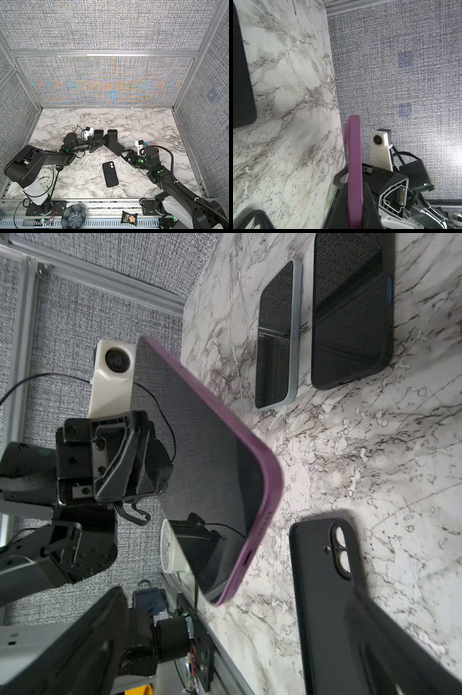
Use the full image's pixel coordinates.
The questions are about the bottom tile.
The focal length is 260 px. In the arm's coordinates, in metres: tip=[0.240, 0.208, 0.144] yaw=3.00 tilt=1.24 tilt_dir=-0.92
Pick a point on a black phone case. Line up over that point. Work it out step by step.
Black phone case: pixel (321, 584)
Going straight down, the gripper lands at: (237, 602)
Error right in the picture: about -0.093 m (measured parallel to the ground, though from here the point appears right of the landing spot)
Error up in the picture: about -0.019 m (measured parallel to the ground, though from here the point appears above the landing spot)
Picture right, in the arm's axes = (cos(yaw), sin(yaw)) = (cos(3.00), sin(3.00)) = (-0.990, 0.141)
Picture up, in the arm's axes = (-sin(yaw), cos(yaw)) = (-0.141, -0.990)
Move = error right * picture right + error up * picture up = -0.093 * (-0.990, 0.141) + (-0.019) * (-0.141, -0.990) = (0.095, 0.006) m
Goal = tip + move = (0.240, 0.208) + (0.095, 0.006) = (0.335, 0.214) m
Length of the move = sqrt(0.095^2 + 0.006^2) = 0.095 m
Lined up to begin with (within 0.02 m)? 0.095 >= 0.02, so no
